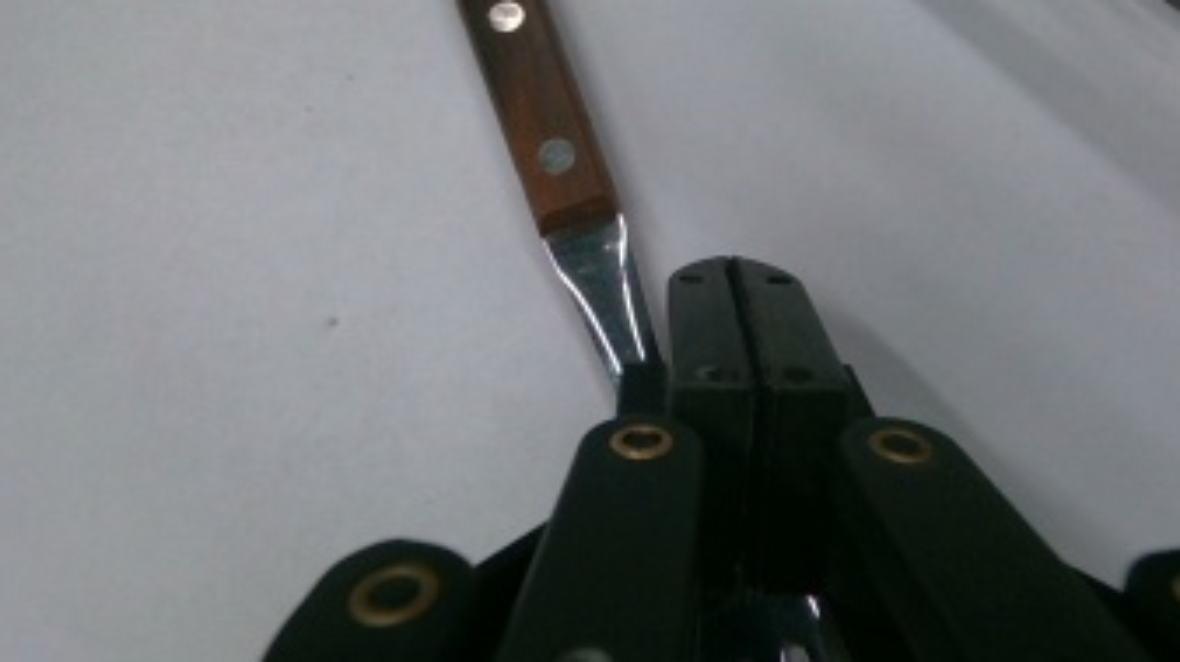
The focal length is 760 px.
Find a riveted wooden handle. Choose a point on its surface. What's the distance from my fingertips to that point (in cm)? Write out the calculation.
Where the fingertips would meet: pixel (710, 307), depth ~ 11.2 cm
Riveted wooden handle: pixel (512, 36), depth ~ 12.6 cm
Forward = object depth - fingertip depth = 12.6 - 11.2 = 1.4 cm
Right of the fingertips ~ -3.2 cm
Down from the fingertips ~ -4.4 cm
Straight-line distance = sqrt(forward**2 + right**2 + down**2) = sqrt(1.4**2 + (-3.2)**2 + (-4.4)**2) = 5.6 cm
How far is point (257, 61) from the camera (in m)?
0.135
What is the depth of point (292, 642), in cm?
5.1
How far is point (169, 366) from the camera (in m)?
0.119
